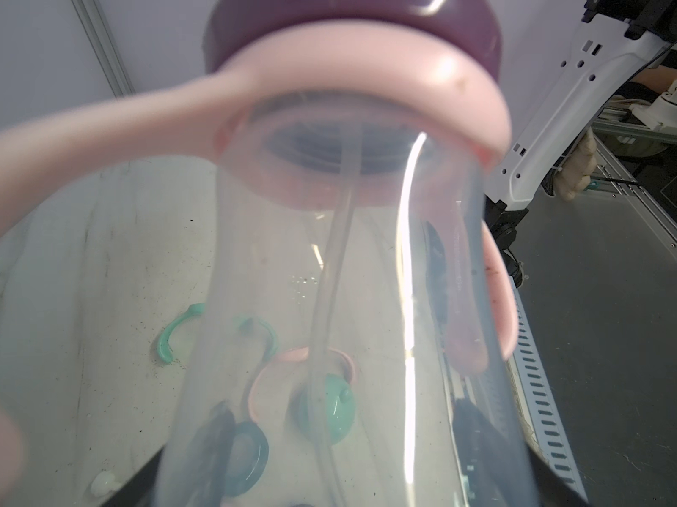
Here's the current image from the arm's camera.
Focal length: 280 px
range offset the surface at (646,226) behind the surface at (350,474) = 42.8 cm
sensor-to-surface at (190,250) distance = 48.0 cm
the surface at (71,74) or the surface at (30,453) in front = the surface at (30,453)
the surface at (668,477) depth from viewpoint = 33.5 cm
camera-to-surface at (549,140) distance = 30.5 cm
